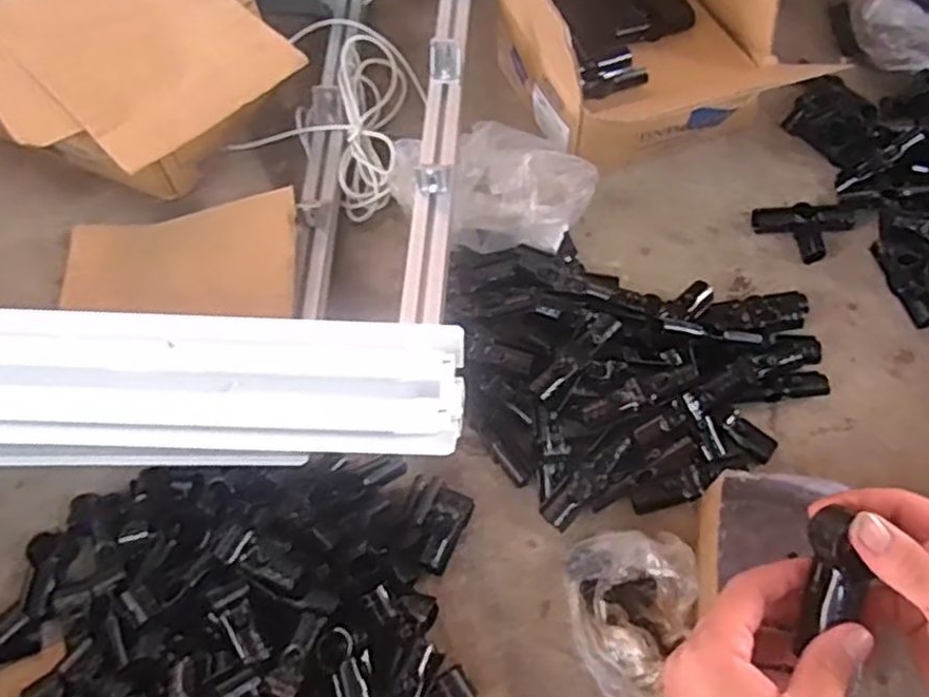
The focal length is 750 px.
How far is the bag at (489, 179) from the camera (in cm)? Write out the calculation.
Edges: (394, 146), (586, 210)
Physical size ≈ 25.5 cm
Size in the image = √((586 - 394)² + (210 - 146)²) = 202 px
Depth = focal length · physical size / size in the image = 750 · 25.5 / 202 = 94.7 cm
